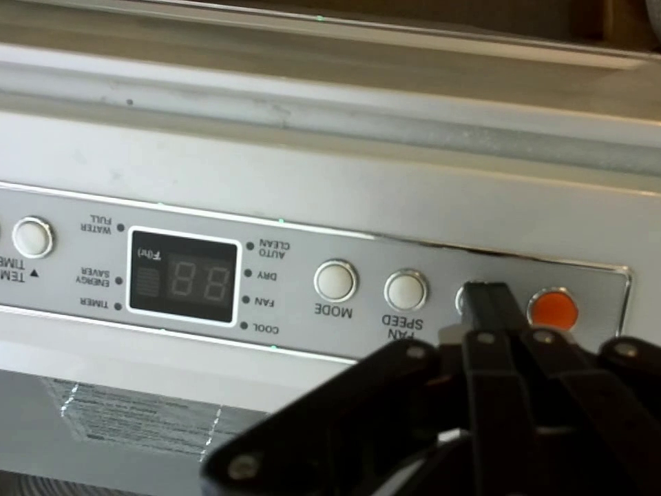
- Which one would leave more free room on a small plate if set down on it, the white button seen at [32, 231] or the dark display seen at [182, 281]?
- The white button
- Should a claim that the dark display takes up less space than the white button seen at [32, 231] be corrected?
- Yes
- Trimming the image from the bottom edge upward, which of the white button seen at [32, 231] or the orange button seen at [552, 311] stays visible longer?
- The white button
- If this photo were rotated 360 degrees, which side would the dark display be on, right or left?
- Left
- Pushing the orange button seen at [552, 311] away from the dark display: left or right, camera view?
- Right
